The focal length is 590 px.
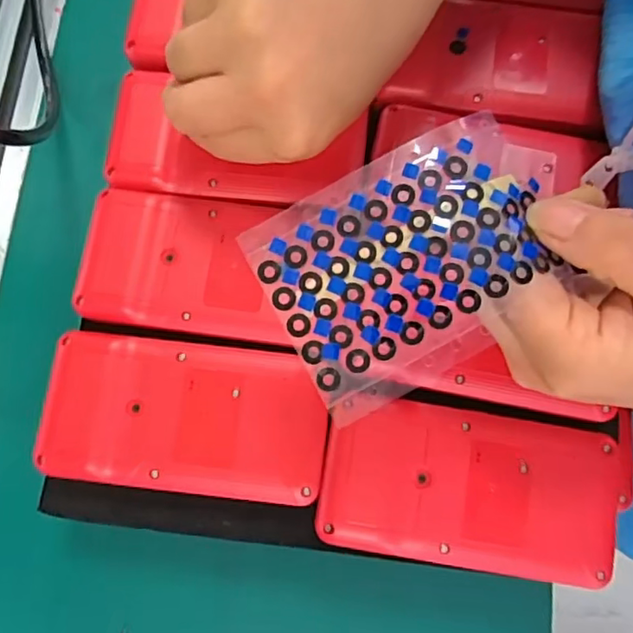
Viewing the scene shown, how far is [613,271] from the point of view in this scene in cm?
18.4

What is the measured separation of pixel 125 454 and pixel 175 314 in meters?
0.062

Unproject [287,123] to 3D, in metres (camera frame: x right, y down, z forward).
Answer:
(-0.010, -0.069, 0.211)

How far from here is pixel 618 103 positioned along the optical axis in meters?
0.249

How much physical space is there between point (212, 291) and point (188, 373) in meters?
0.037

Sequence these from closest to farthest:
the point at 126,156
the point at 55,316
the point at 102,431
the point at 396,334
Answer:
the point at 396,334
the point at 102,431
the point at 126,156
the point at 55,316

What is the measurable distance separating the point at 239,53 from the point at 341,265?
80mm

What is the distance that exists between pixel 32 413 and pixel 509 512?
307 mm

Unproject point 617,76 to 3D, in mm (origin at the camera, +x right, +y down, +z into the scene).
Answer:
(130, -104, 256)

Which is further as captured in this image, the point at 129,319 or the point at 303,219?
the point at 129,319

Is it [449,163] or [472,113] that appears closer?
[449,163]

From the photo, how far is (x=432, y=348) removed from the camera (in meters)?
0.185

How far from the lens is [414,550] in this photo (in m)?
0.241

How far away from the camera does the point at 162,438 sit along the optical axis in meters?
0.245

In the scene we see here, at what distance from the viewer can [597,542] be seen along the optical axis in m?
0.238

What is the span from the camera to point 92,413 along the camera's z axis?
0.249 metres

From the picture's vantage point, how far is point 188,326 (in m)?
0.259

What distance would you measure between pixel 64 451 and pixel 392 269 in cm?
15.8

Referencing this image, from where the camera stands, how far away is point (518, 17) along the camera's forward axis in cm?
29.4

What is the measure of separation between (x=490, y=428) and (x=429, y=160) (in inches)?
4.60

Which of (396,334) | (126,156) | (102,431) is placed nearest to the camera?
(396,334)

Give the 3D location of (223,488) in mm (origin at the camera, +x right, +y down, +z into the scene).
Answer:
(-39, 71, 246)

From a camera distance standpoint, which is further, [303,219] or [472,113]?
[472,113]
